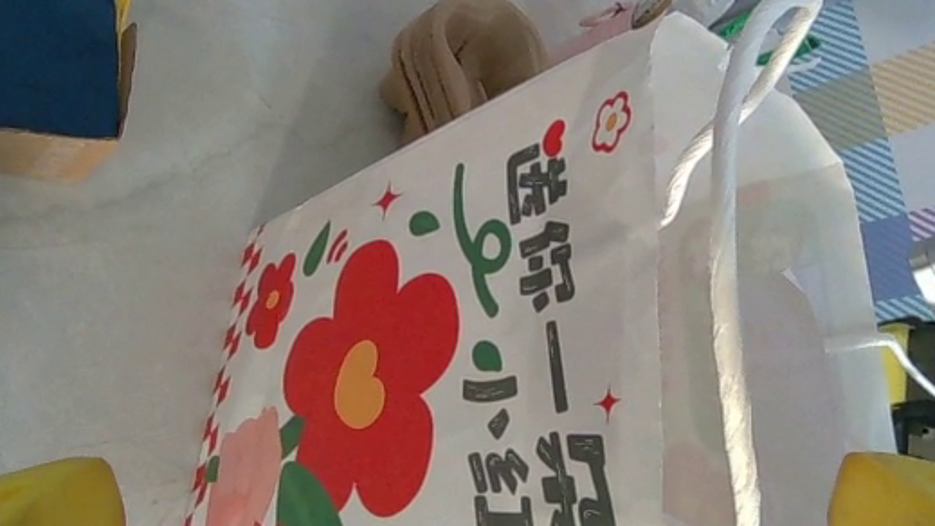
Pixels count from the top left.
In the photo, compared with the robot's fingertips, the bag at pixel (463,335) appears higher.
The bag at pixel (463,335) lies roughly 4.7 in from the fingertips.
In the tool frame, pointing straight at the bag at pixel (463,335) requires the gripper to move down.
